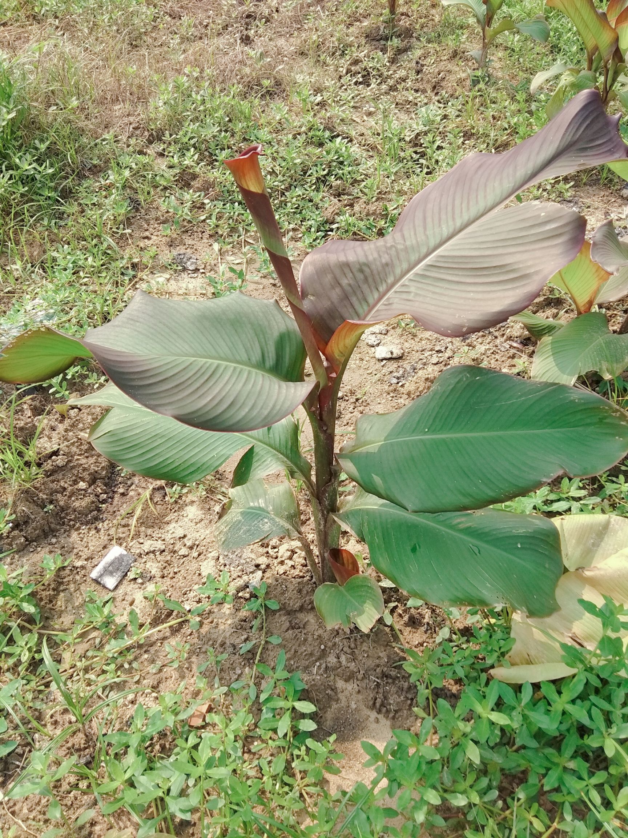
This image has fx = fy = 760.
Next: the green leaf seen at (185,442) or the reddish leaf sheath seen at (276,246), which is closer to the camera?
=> The reddish leaf sheath, it seems.
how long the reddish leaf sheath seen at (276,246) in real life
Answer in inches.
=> About 10.7 in, I think.
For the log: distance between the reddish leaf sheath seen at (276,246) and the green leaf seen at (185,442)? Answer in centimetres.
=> Roughly 33.1 cm in a straight line.
